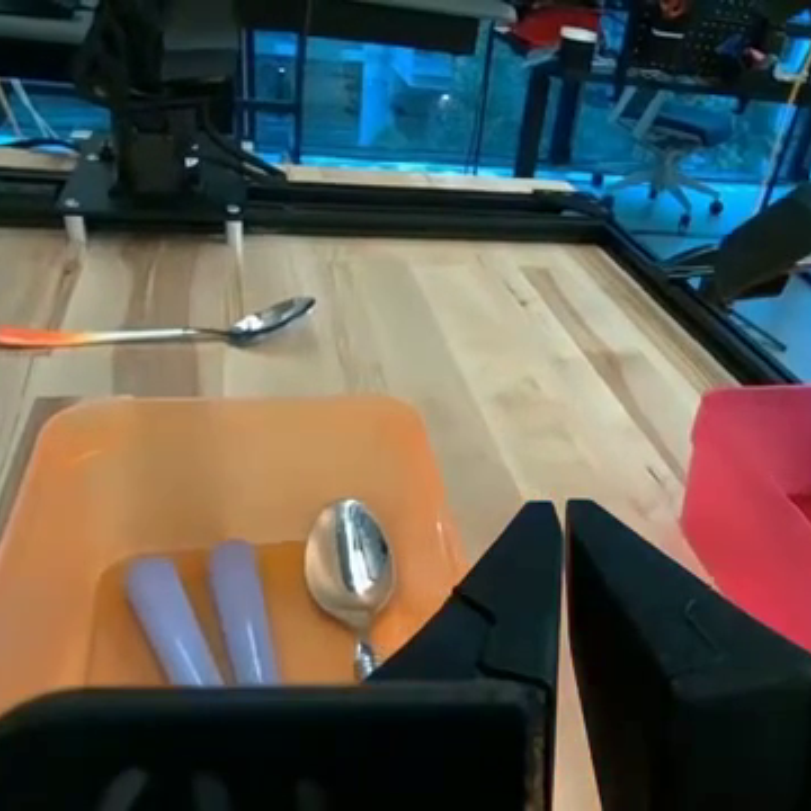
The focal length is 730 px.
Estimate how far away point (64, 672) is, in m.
0.237
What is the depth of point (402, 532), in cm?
29.7
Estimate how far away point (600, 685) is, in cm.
8.1
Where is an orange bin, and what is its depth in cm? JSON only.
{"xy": [167, 476], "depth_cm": 27.3}
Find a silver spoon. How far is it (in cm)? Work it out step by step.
Pixel: (348, 550)
Endpoints: (319, 605), (391, 569)
Span in the image = √((391 − 319)² + (605 − 569)²) = 80 px
True span ≈ 2.9 cm
Distance = focal length × true span ÷ span in the image = 730 × 2.9 ÷ 80 = 26.5 cm
